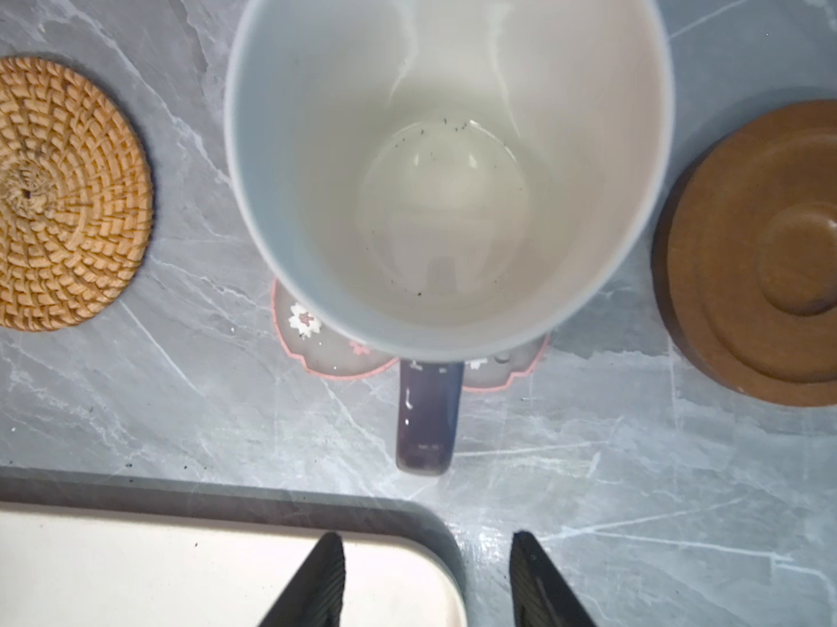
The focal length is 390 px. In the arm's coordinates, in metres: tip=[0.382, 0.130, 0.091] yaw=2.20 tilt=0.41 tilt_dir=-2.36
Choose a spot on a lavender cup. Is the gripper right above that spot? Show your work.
Lavender cup: pixel (443, 166)
Where the gripper would land: (433, 443)
Offset right in the image: about 0.004 m
Offset up in the image: about 0.109 m
Image right, in the arm's axes = (cos(yaw), sin(yaw)) = (cos(2.20), sin(2.20)) = (-0.589, 0.808)
Image up, in the arm's axes = (-sin(yaw), cos(yaw)) = (-0.808, -0.589)
Move = offset right * image right + offset up * image up = 0.004 * (-0.589, 0.808) + 0.109 * (-0.808, -0.589) = (-0.090, -0.061) m
New position = tip + move = (0.382, 0.130) + (-0.090, -0.061) = (0.292, 0.069) m
Distance to move = sqrt((-0.090)^2 + (-0.061)^2) = 0.109 m
Lined up (within 0.02 m)? 0.109 >= 0.02, so no
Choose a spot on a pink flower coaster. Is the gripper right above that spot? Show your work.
Pink flower coaster: pixel (329, 356)
Where the gripper would land: (433, 443)
Offset right in the image: about -0.044 m
Offset up in the image: about 0.036 m
Image right, in the arm's axes = (cos(yaw), sin(yaw)) = (cos(2.20), sin(2.20)) = (-0.589, 0.808)
Image up, in the arm's axes = (-sin(yaw), cos(yaw)) = (-0.808, -0.589)
Move = offset right * image right + offset up * image up = -0.044 * (-0.589, 0.808) + 0.036 * (-0.808, -0.589) = (-0.003, -0.057) m
New position = tip + move = (0.382, 0.130) + (-0.003, -0.057) = (0.379, 0.073) m
Distance to move = sqrt((-0.003)^2 + (-0.057)^2) = 0.057 m
Lined up (within 0.02 m)? 0.057 >= 0.02, so no
